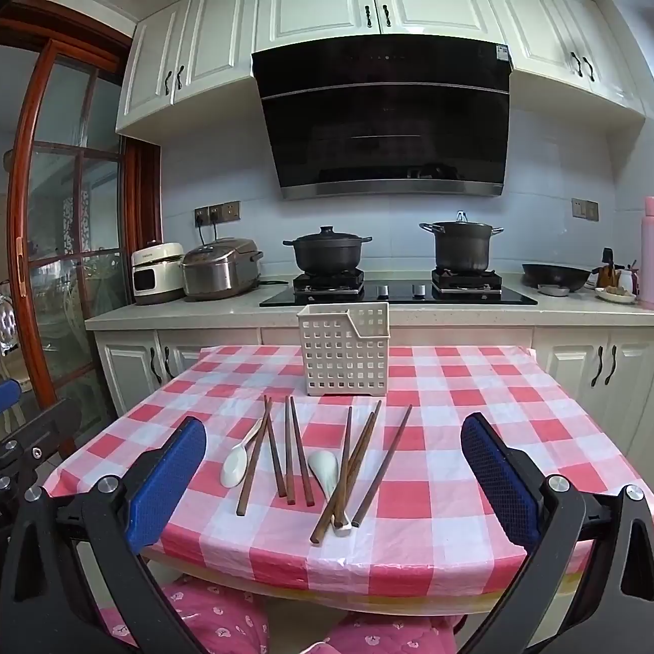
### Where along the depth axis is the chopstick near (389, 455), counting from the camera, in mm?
I'd estimate 363 mm.

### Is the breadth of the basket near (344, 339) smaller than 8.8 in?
Yes

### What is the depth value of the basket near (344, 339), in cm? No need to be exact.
Close to 50 cm.

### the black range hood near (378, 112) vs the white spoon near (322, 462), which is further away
The black range hood.

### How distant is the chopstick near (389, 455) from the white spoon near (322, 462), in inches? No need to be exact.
It's about 3 in.

